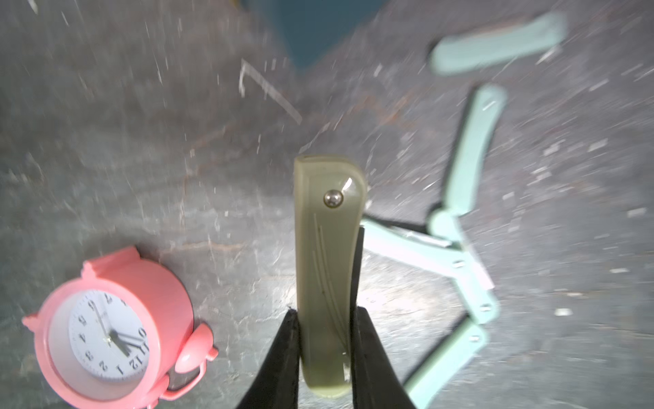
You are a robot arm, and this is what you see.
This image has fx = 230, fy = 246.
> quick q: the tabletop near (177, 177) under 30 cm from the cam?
yes
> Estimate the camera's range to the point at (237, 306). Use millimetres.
213 mm
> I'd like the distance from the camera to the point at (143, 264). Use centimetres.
20.6 cm
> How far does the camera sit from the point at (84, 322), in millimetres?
193 mm
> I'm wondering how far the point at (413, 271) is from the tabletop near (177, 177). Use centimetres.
22.6 cm
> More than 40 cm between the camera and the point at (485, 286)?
no
